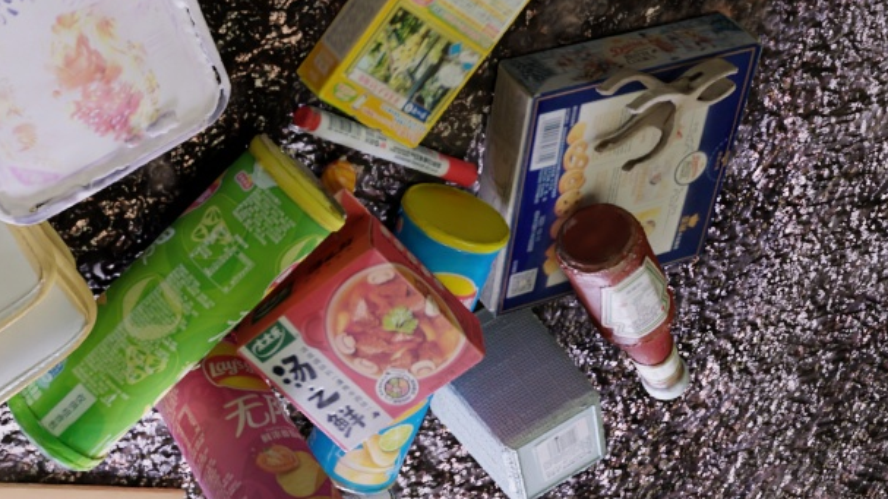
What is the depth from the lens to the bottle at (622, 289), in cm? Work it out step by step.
Edges: (581, 206), (677, 397)
True size parallel to the image plane ~ 14.7 cm
Apparent size = sqrt((677 - 581)**2 + (397 - 206)**2) = 214 px
Focal length ~ 1340 px
Depth = focal length * true size / apparent size = 1340 * 14.7 / 214 = 92.0 cm
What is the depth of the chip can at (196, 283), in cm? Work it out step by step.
Edges: (309, 169), (35, 444)
True size parallel to the image plane ~ 22.3 cm
Apparent size = sqrt((309 - 35)**2 + (444 - 169)**2) = 388 px
Depth = focal length * true size / apparent size = 1340 * 22.3 / 388 = 77.0 cm
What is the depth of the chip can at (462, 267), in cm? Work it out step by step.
Edges: (468, 192), (333, 480)
True size parallel to the image plane ~ 21.1 cm
Apparent size = sqrt((468 - 333)**2 + (480 - 192)**2) = 318 px
Depth = focal length * true size / apparent size = 1340 * 21.1 / 318 = 88.9 cm
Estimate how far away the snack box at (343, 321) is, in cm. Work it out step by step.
Edges: (291, 272), (424, 404)
True size parallel to the image plane ~ 11.3 cm
Apparent size = sqrt((424 - 291)**2 + (404 - 272)**2) = 187 px
Depth = focal length * true size / apparent size = 1340 * 11.3 / 187 = 81.0 cm
